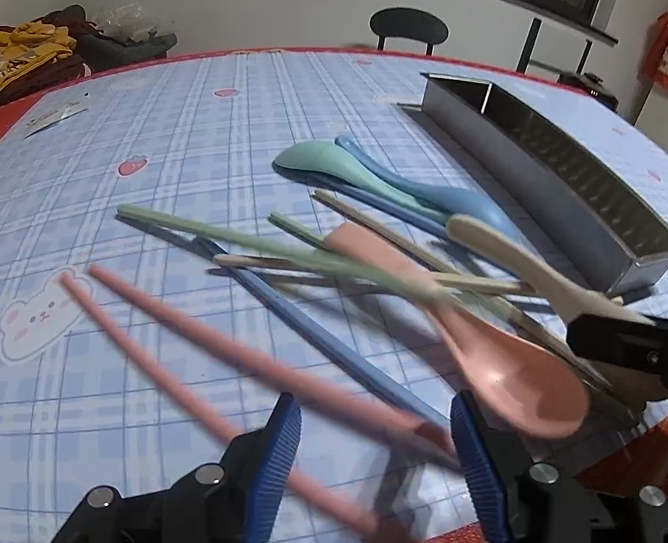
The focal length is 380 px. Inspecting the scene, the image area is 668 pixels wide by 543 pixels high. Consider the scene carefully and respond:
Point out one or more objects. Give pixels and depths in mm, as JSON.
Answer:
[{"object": "blue chopstick", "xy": [328, 338], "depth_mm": 162}, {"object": "pink spoon", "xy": [507, 381], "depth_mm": 144}]

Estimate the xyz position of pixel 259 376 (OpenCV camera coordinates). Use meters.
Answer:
(-0.031, 0.042, 0.149)

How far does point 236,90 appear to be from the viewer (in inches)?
14.77

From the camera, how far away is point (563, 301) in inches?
5.74

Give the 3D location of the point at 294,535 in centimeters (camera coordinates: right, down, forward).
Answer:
(-1.6, 8.7, 10.5)

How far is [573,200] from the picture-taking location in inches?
7.95

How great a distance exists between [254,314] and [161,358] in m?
0.05

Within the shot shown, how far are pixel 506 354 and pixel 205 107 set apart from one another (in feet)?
1.12

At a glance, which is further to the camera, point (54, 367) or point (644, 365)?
point (54, 367)

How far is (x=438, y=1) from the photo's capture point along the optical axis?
1.10 metres

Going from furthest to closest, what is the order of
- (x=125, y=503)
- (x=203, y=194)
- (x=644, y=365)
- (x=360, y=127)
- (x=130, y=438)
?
1. (x=360, y=127)
2. (x=203, y=194)
3. (x=130, y=438)
4. (x=644, y=365)
5. (x=125, y=503)

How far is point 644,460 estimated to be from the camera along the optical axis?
0.397 feet

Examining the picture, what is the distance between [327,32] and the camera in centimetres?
113.8

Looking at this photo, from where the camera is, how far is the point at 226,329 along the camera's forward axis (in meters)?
0.16

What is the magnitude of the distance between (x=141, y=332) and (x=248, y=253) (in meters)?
0.07

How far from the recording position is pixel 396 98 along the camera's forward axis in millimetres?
389

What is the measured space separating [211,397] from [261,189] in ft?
0.47
